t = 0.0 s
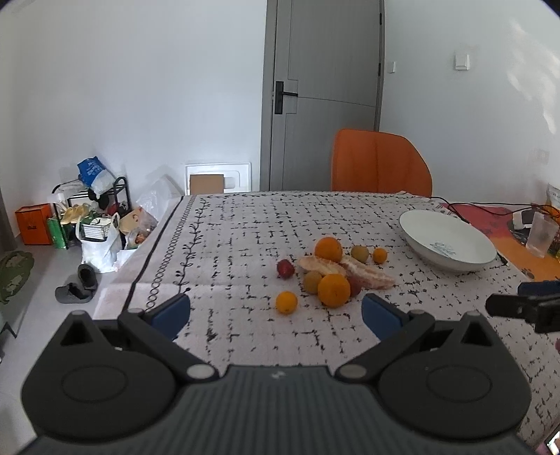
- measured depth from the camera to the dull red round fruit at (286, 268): 13.4 inches
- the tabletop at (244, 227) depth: 18.5 inches
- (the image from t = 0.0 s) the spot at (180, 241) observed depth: 16.4 inches
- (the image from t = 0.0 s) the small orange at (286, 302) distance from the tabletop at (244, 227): 8.6 inches
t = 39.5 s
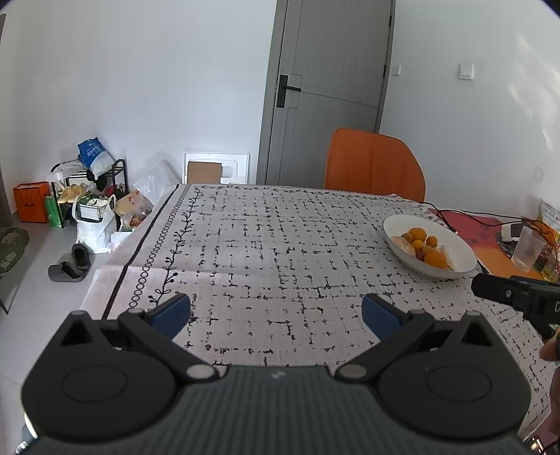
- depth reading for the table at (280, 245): 16.6 inches
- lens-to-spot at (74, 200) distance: 57.6 inches
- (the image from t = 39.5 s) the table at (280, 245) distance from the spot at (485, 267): 17.5 inches
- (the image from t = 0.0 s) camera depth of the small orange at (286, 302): 11.2 inches
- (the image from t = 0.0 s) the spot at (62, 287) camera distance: 45.9 inches
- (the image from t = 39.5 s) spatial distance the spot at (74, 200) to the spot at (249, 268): 72.3 inches
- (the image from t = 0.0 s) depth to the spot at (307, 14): 52.7 inches
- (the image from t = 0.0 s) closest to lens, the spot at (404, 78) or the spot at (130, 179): the spot at (404, 78)
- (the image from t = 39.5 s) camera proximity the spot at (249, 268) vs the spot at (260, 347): the spot at (260, 347)
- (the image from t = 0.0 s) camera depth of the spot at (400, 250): 16.6 inches
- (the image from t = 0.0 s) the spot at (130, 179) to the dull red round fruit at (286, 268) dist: 72.1 inches
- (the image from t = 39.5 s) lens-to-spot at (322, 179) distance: 77.7 inches
